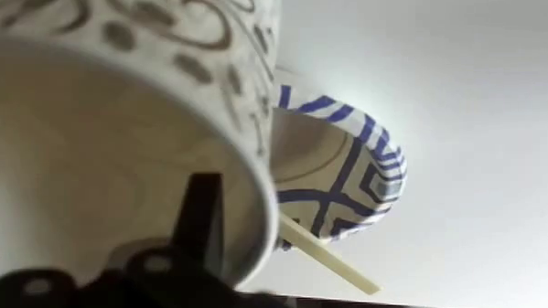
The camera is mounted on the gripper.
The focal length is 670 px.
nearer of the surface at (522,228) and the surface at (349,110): The surface at (349,110).
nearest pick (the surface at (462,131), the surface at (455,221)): The surface at (462,131).
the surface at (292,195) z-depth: 0.354 m.
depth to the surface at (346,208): 0.336 m.
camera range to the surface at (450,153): 0.341 m.
